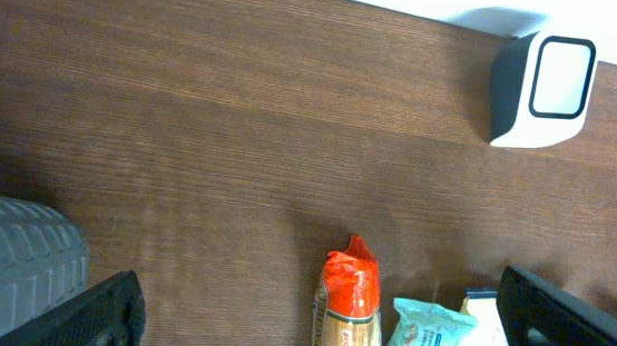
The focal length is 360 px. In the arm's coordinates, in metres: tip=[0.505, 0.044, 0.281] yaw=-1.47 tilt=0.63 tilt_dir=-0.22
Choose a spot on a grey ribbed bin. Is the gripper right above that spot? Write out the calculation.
Grey ribbed bin: at (26, 245)
Going straight down, the gripper lands at: (259, 230)
Offset right in the image ≈ -0.156 m
Offset up in the image ≈ -0.004 m
Image right, in the arm's axes = (cos(yaw), sin(yaw)) = (cos(-1.47), sin(-1.47)) = (0.101, -0.995)
Image up, in the arm's axes = (-sin(yaw), cos(yaw)) = (0.995, 0.101)
Move = offset right × image right + offset up × image up = -0.156 × (0.101, -0.995) + (-0.004) × (0.995, 0.101) = (-0.020, 0.155) m
New position = tip + move = (0.505, 0.044) + (-0.020, 0.155) = (0.485, 0.199) m
Distance to move = √((-0.020)² + 0.155²) = 0.156 m
Lined up (within 0.02 m)? 0.156 ≥ 0.02, so no
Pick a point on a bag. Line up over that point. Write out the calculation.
Bag: at (348, 297)
Going straight down, the gripper lands at: (259, 230)
Offset right in the image ≈ 0.079 m
Offset up in the image ≈ -0.058 m
Image right, in the arm's axes = (cos(yaw), sin(yaw)) = (cos(-1.47), sin(-1.47)) = (0.101, -0.995)
Image up, in the arm's axes = (-sin(yaw), cos(yaw)) = (0.995, 0.101)
Move = offset right × image right + offset up × image up = 0.079 × (0.101, -0.995) + (-0.058) × (0.995, 0.101) = (-0.050, -0.084) m
New position = tip + move = (0.505, 0.044) + (-0.050, -0.084) = (0.455, -0.040) m
Distance to move = √((-0.050)² + (-0.084)²) = 0.098 m
Already lined up (within 0.02 m)? 0.098 ≥ 0.02, so no
